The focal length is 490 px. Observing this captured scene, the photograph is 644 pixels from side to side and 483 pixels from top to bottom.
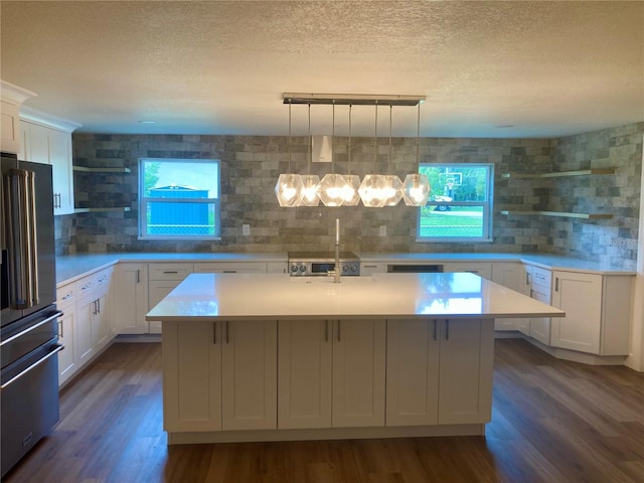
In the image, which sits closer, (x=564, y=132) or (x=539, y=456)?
(x=539, y=456)

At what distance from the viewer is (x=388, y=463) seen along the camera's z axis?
2.76m

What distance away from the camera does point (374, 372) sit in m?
3.01

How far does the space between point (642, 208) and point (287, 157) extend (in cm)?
347

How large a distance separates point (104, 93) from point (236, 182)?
2.41m

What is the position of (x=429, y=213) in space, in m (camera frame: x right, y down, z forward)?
(1.27, -0.33, 5.76)

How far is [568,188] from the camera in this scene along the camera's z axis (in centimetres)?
541

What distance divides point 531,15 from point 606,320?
134 inches

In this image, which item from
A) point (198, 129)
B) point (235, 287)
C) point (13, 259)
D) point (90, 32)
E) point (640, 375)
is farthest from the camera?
point (198, 129)

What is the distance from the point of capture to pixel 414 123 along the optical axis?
4.38 meters

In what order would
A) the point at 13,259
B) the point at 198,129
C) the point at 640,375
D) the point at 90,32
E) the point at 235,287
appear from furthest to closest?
the point at 198,129, the point at 640,375, the point at 235,287, the point at 13,259, the point at 90,32

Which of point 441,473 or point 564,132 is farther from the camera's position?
point 564,132

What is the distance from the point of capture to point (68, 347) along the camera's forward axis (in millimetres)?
3799

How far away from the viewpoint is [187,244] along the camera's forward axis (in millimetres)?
5551

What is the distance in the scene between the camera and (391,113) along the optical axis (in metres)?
3.80

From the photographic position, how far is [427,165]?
566 centimetres

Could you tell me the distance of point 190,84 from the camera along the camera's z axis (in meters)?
2.91

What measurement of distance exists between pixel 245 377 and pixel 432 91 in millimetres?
2114

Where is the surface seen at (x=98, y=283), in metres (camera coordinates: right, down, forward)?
(-2.04, 0.38, 4.44)

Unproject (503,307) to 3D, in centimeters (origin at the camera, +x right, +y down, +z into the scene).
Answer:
(105, 38, 281)

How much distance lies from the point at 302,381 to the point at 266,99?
1.89 meters

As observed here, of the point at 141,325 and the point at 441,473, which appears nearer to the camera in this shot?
the point at 441,473

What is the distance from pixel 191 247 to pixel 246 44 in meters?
3.69
